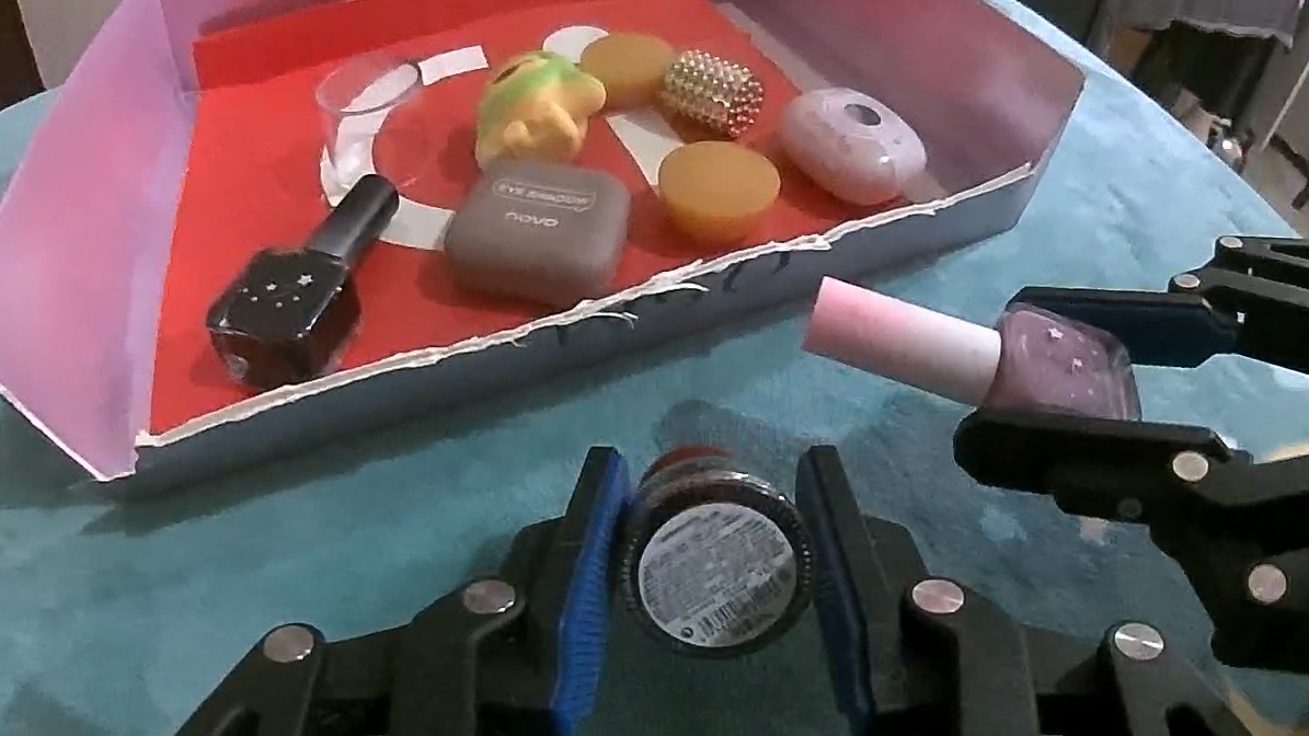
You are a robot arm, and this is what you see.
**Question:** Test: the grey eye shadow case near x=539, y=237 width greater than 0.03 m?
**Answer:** Yes.

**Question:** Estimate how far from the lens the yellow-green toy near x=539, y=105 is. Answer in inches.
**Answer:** Approximately 8.0 in.

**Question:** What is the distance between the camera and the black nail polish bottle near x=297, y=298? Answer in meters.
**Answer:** Approximately 0.145 m.

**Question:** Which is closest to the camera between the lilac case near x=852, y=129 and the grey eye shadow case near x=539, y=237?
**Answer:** The grey eye shadow case.

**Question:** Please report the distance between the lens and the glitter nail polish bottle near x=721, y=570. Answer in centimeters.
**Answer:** Approximately 9.7 cm.

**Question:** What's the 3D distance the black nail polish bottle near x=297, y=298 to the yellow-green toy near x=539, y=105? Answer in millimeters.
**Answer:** Approximately 97 mm.

